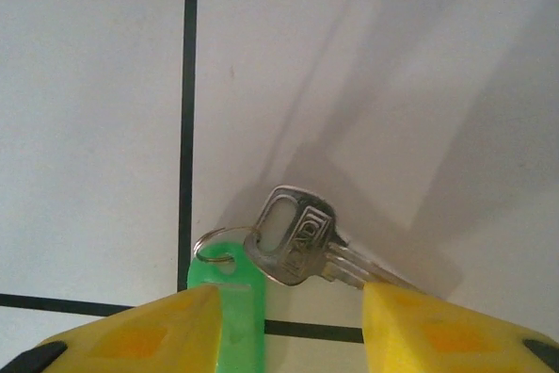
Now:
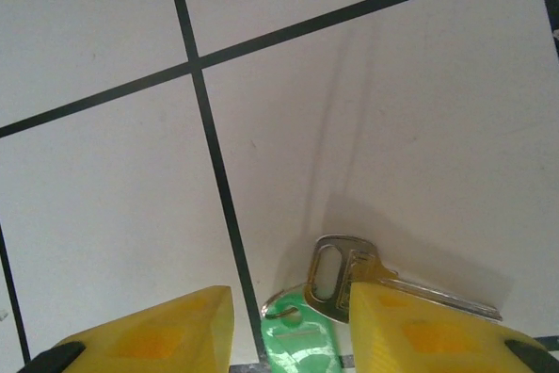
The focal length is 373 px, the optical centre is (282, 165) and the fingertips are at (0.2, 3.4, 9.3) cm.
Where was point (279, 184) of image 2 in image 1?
[249, 122]
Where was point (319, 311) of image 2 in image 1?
[258, 266]
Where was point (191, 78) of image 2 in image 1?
out of view
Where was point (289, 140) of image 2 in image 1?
[271, 78]
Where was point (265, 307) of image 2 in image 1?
[198, 244]
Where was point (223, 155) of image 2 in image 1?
[196, 78]
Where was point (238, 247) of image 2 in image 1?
[186, 180]
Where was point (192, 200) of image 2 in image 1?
[149, 120]
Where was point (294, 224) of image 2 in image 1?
[253, 168]
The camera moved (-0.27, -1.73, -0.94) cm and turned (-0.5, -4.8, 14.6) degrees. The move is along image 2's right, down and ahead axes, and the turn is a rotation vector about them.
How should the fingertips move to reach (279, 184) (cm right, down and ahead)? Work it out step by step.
Match in image 1: (249, 122)
Lens distortion: small
Without the rotation = (249, 122) rotated by (0.5, 4.8, -14.6) degrees = (270, 125)
Disparity in y = 125 − 184 = -59 px
Pixels from centre = 125 − 165 = -40 px
Depth = (focal length × move down − pixels from centre × move ahead) / disparity = (373 × (-1.73) − (-40) × (-0.94)) / (-59) = (-645.29 − 37.6) / (-59) = -682.89 / (-59) = 11.6 cm
Right of the camera = (x − centre x) × depth / focal length = (279 − 282) × 11.6 / 373 = -0.1 cm
Down from the camera = (y − centre y) × depth / focal length = (184 − 165) × 11.6 / 373 = 0.6 cm
Offset = (right, down, depth) − fingertips = (-0.1, 0.6, 11.6) − (0.2, 3.4, 9.3) = (-0.3, -2.8, 2.3) cm
Is that point where the fingertips would close? no
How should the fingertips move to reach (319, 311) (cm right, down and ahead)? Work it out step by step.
Match in image 1: (258, 266)
Lens distortion: small
Without the rotation = (258, 266) rotated by (0.5, 4.8, -14.6) degrees = (315, 261)
Disparity in y = 261 − 311 = -50 px
Pixels from centre = 261 − 165 = 96 px
Depth = (focal length × move down − pixels from centre × move ahead) / disparity = (373 × (-1.73) − 96 × (-0.94)) / (-50) = (-645.29 − (-90.24)) / (-50) = -555.05 / (-50) = 11.1 cm
Right of the camera = (x − centre x) × depth / focal length = (319 − 282) × 11.1 / 373 = 1.1 cm
Down from the camera = (y − centre y) × depth / focal length = (311 − 165) × 11.1 / 373 = 4.3 cm
Offset = (right, down, depth) − fingertips = (1.1, 4.3, 11.1) − (0.2, 3.4, 9.3) = (0.9, 0.9, 1.8) cm
Is that point where the fingertips would close? maybe
